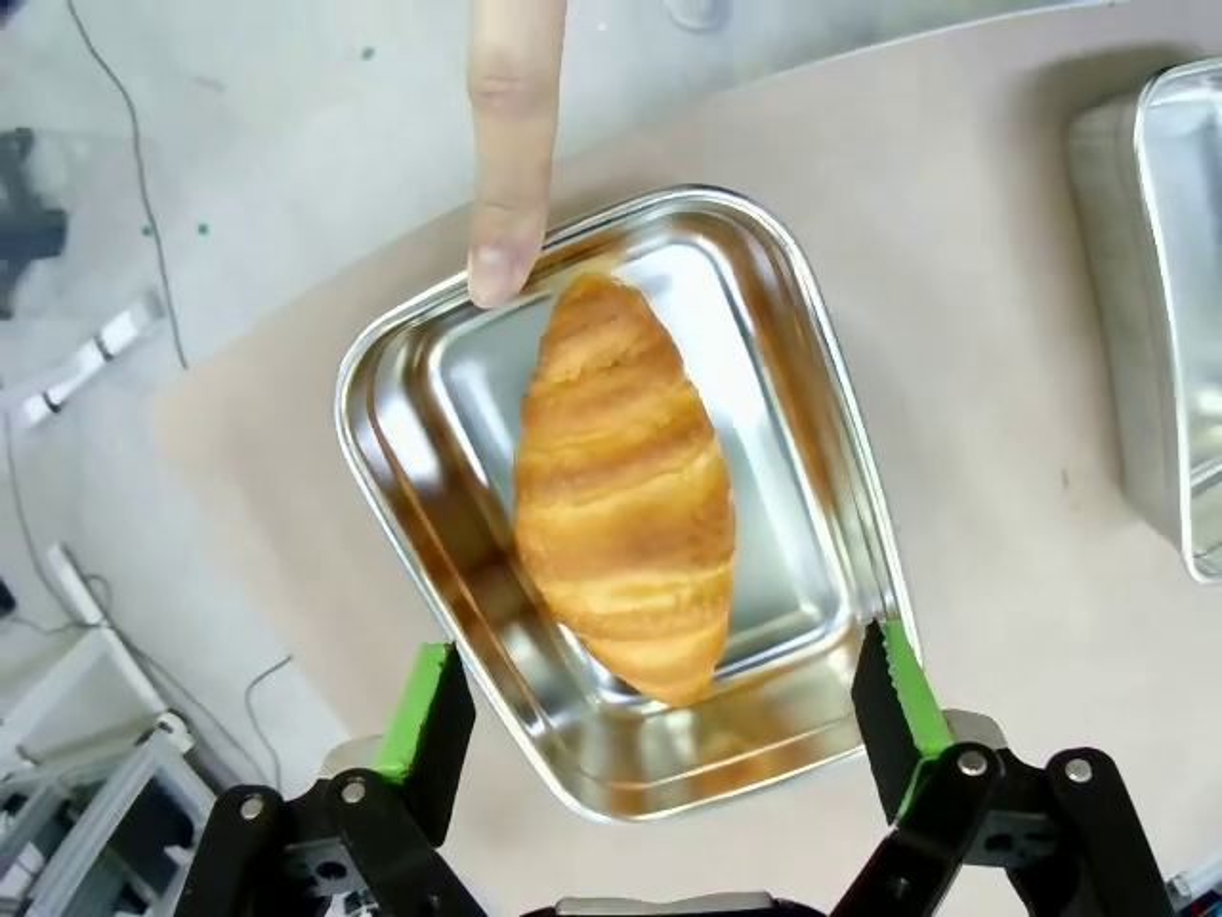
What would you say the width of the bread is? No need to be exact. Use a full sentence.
The width of the bread is 62 mm.

